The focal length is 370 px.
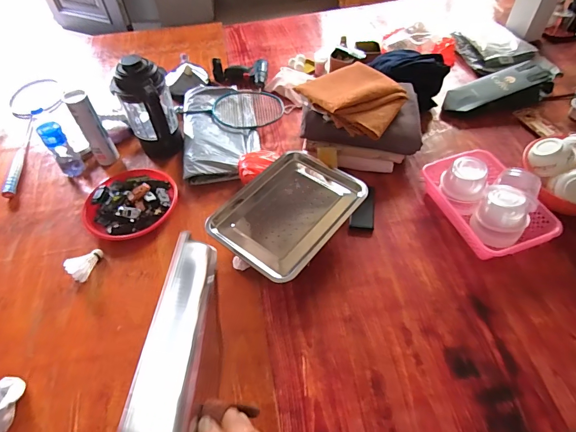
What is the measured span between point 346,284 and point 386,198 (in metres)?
0.294

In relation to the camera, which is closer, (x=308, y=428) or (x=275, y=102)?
(x=308, y=428)

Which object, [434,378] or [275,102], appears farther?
[275,102]

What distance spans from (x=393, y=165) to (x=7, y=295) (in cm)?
105.2

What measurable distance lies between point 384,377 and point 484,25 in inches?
60.10

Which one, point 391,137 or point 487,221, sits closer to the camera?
point 487,221

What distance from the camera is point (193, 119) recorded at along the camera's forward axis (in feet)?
3.990

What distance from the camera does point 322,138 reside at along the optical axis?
40.58 inches

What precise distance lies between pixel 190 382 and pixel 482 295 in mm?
724

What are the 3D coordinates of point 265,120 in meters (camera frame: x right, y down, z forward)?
(-0.078, -0.323, 1.240)

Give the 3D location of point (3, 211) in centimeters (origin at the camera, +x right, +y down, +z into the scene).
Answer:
(-81.8, -1.3, 105.5)

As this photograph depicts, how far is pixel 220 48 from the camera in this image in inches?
62.74

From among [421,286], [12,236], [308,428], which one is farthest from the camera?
[12,236]

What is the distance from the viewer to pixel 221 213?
889 millimetres

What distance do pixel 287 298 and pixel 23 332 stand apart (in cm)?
60.5

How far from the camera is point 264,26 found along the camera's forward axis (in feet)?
5.533

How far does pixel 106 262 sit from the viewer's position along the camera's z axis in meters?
0.931

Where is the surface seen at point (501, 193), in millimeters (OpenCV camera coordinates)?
(495, -52, 851)

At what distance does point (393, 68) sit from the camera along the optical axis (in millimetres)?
1127

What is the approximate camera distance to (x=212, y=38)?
64.41 inches

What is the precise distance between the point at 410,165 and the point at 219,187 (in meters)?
0.565

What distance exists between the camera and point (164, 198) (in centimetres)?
101.8

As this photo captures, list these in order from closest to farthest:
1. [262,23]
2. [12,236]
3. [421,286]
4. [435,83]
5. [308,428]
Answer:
[308,428] < [421,286] < [12,236] < [435,83] < [262,23]
